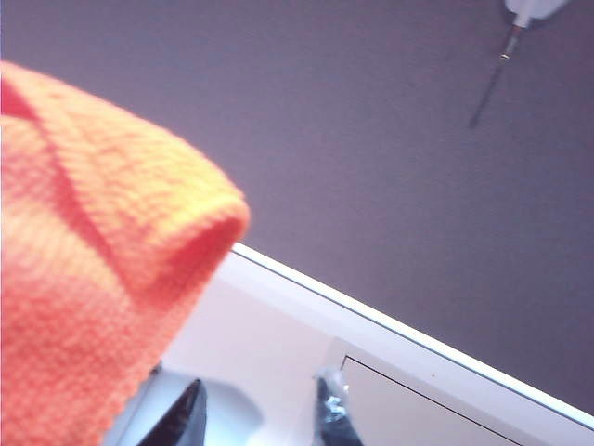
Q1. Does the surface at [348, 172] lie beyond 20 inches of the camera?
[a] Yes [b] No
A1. b

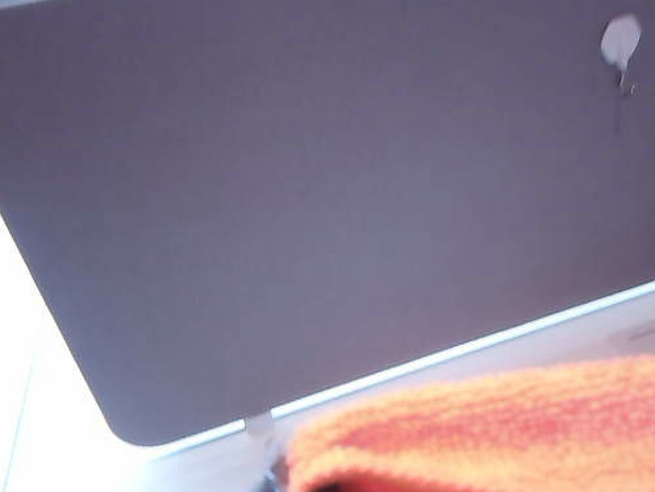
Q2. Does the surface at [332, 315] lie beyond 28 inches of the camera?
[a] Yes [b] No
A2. b

